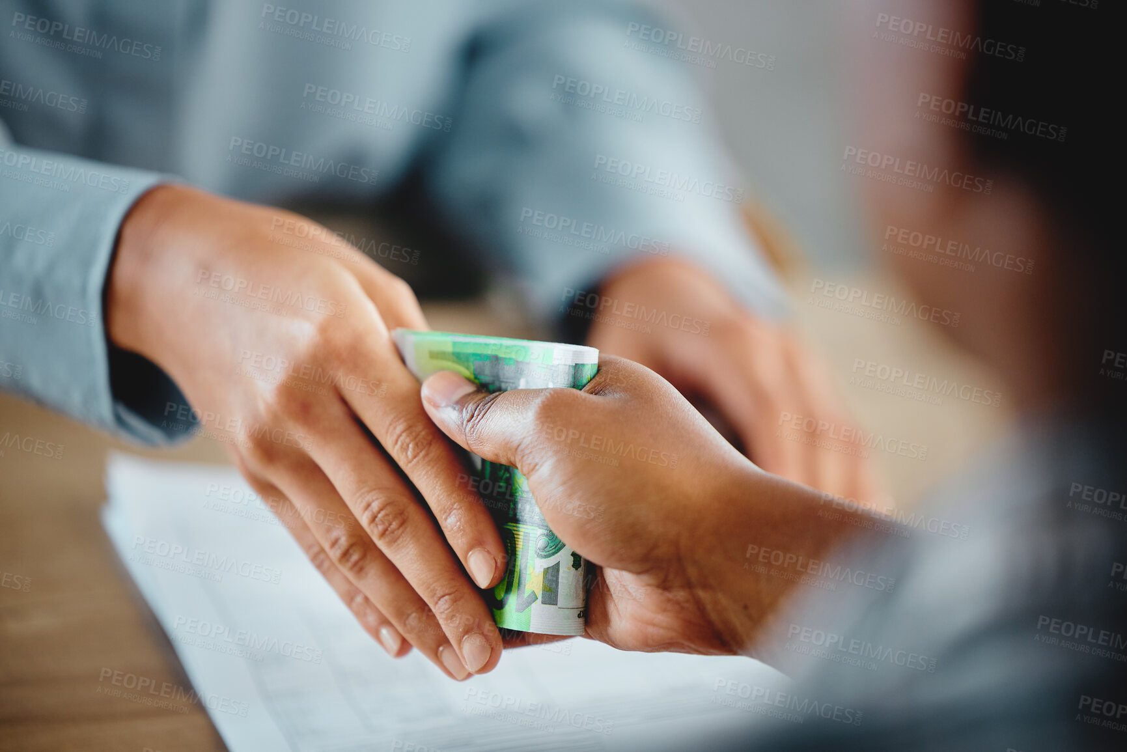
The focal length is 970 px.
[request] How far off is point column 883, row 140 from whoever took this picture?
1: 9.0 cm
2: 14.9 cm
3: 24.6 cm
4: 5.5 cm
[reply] 3
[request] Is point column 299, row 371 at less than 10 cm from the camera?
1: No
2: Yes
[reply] 1
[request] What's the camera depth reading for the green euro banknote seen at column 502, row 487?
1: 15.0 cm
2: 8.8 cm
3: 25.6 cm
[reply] 3
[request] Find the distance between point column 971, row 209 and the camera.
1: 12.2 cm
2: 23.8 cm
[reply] 2
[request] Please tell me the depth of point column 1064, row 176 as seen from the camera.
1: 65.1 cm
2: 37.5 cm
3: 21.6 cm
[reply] 3
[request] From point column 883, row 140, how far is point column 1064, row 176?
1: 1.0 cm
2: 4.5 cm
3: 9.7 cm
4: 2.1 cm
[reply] 2
